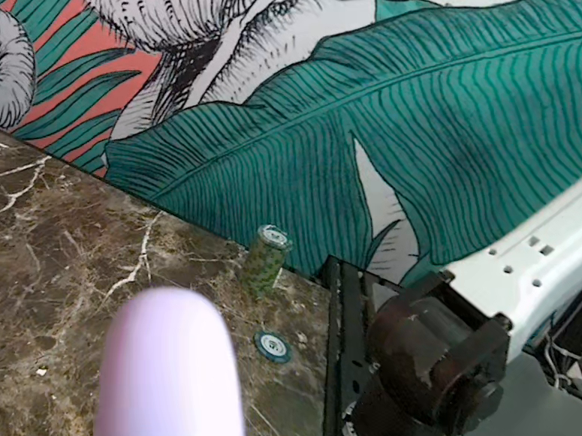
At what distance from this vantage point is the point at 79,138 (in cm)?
72.4

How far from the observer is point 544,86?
2.179ft

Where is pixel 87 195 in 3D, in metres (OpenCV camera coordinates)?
(-0.261, -0.027, 0.606)

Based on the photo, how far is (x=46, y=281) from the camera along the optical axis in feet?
1.47

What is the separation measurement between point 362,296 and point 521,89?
293mm

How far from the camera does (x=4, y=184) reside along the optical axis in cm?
54.4

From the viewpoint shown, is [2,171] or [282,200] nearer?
[2,171]

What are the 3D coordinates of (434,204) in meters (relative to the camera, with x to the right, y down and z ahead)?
(0.172, -0.018, 0.721)

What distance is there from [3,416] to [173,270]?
258 millimetres

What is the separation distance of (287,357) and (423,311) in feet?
0.57

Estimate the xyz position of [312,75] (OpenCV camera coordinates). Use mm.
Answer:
(20, -173, 672)

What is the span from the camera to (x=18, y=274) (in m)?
0.44

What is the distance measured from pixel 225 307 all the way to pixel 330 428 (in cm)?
15.2

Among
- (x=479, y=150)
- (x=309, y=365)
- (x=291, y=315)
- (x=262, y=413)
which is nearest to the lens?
(x=262, y=413)

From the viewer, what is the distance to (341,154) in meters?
0.70

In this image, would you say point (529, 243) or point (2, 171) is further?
point (2, 171)

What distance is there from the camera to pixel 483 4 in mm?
635

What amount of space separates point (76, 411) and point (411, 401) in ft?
0.81

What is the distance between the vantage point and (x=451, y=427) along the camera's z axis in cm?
40.3

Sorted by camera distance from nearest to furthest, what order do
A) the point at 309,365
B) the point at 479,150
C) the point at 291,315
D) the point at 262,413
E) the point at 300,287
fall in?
the point at 262,413, the point at 309,365, the point at 291,315, the point at 300,287, the point at 479,150

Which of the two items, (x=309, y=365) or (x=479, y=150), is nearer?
(x=309, y=365)

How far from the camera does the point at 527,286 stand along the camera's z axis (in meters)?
0.40

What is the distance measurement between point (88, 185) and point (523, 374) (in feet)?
1.90
